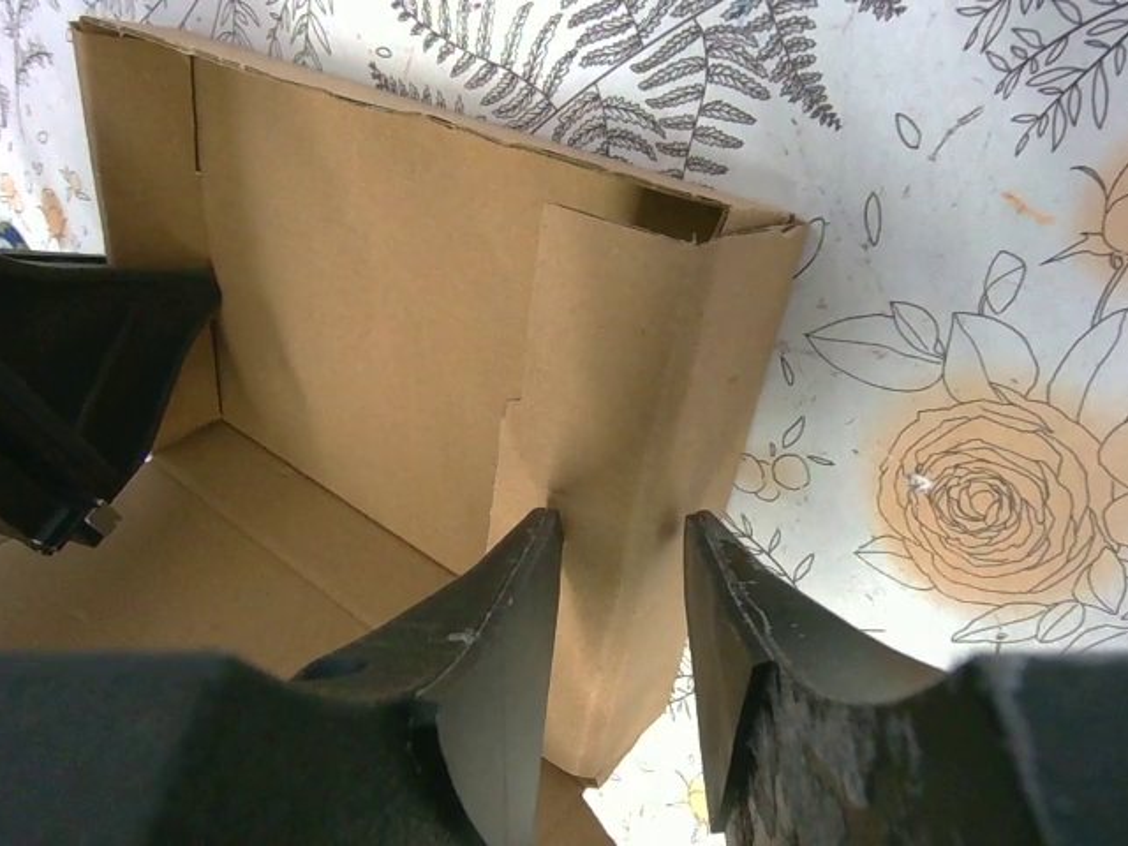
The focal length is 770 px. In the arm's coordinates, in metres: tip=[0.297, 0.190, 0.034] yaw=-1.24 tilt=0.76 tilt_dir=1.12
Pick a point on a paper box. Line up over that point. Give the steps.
Paper box: at (480, 356)
Where the gripper would land: (621, 525)
Error right in the picture ≈ -0.063 m
Error up in the picture ≈ 0.017 m
Picture right, in the arm's axes = (cos(yaw), sin(yaw)) = (cos(-1.24), sin(-1.24)) = (0.325, -0.946)
Picture up, in the arm's axes = (-sin(yaw), cos(yaw)) = (0.946, 0.325)
Move = error right × picture right + error up × picture up = -0.063 × (0.325, -0.946) + 0.017 × (0.946, 0.325) = (-0.004, 0.065) m
New position = tip + move = (0.297, 0.190) + (-0.004, 0.065) = (0.293, 0.255) m
Distance to move = √((-0.004)² + 0.065²) = 0.065 m
Already lined up (within 0.02 m)? 0.065 ≥ 0.02, so no
